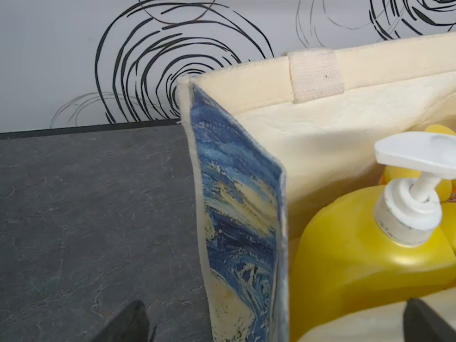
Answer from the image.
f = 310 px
Determine the axial distance between the fingertips and the white pump at (x=409, y=210). Give it in m. Number only.
=> 0.077
You're trying to reach the white pump at (x=409, y=210). Move left or right?
=> right
